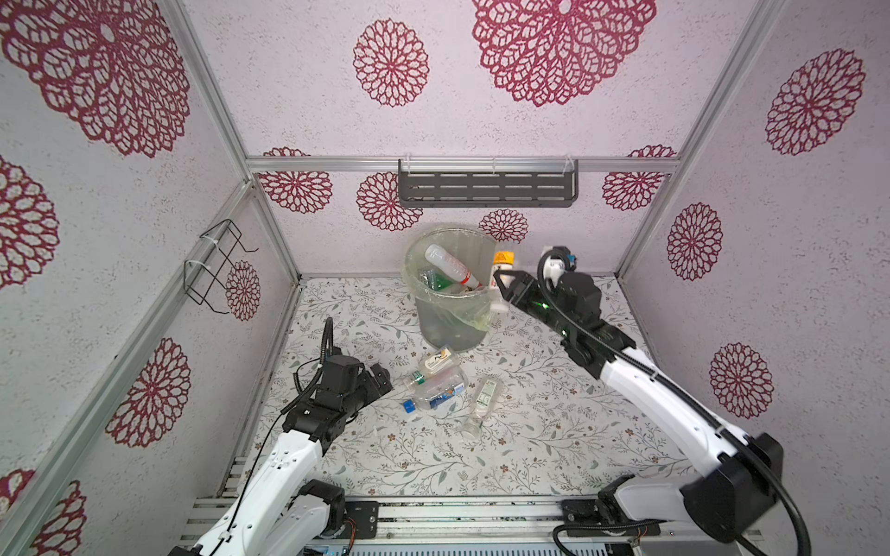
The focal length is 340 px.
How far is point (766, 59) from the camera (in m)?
0.728
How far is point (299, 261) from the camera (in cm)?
122.8
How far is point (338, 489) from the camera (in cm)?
68.1
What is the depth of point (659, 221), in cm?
107.1
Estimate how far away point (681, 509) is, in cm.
50.4
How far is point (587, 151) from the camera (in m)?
0.943
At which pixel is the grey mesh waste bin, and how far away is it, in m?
(446, 331), 1.033 m
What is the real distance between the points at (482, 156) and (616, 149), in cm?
36.6
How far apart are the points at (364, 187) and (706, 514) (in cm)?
102.2
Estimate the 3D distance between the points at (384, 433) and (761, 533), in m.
0.858
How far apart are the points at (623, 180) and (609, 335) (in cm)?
67.0
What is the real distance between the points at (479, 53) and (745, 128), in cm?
61.8
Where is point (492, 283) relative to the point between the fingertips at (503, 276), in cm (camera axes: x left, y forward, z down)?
2.8, -2.0, 1.5
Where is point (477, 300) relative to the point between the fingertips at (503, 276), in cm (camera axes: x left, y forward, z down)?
5.1, 6.1, 5.0
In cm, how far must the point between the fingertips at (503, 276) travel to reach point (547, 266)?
10.8
